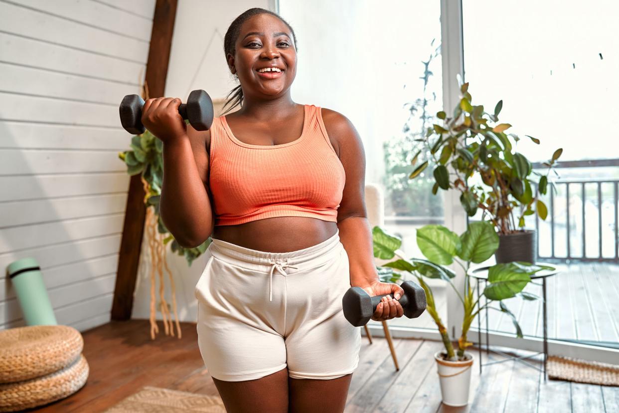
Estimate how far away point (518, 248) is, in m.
2.539
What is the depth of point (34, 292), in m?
3.061
